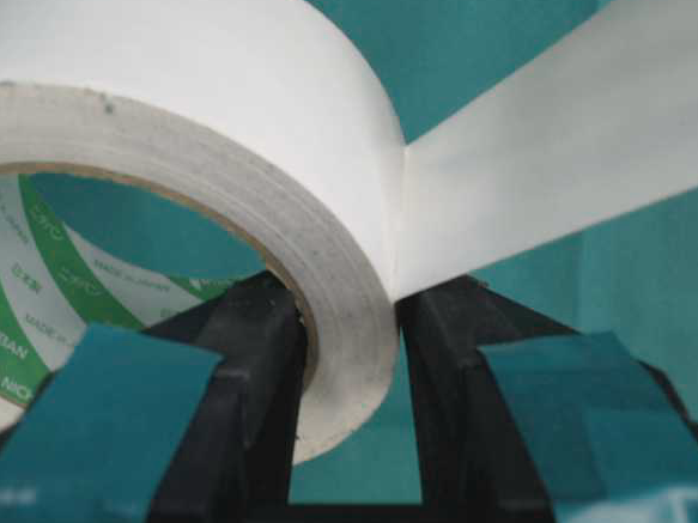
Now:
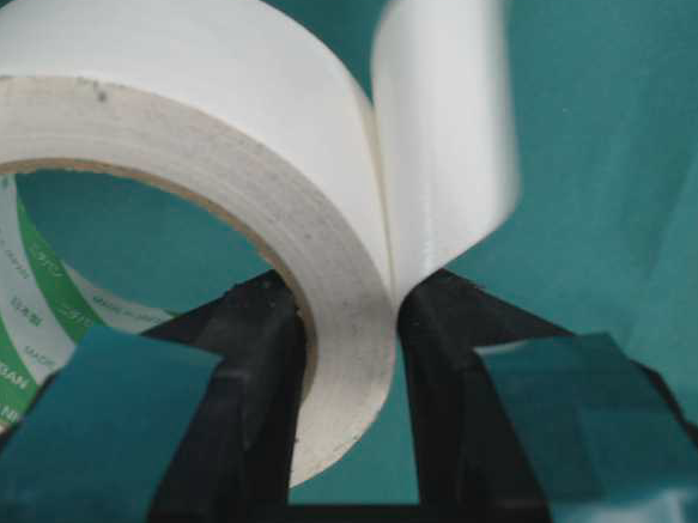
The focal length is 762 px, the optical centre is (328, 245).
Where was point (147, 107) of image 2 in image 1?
moved
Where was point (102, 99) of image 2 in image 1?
moved
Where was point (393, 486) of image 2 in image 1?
hidden
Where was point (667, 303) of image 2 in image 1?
[654, 296]
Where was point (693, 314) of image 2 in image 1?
[684, 303]
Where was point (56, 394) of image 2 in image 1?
on the gripper
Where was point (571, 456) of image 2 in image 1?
on the gripper
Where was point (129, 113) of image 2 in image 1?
moved
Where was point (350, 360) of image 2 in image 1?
moved
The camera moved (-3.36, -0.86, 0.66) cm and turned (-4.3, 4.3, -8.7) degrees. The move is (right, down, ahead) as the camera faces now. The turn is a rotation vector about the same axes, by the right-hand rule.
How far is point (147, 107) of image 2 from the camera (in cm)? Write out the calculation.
Match in image 1: it moved, so can't triangulate
Estimated depth ≈ 10.4 cm
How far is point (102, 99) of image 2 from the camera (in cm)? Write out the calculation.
Match in image 1: it moved, so can't triangulate
Estimated depth ≈ 10.4 cm
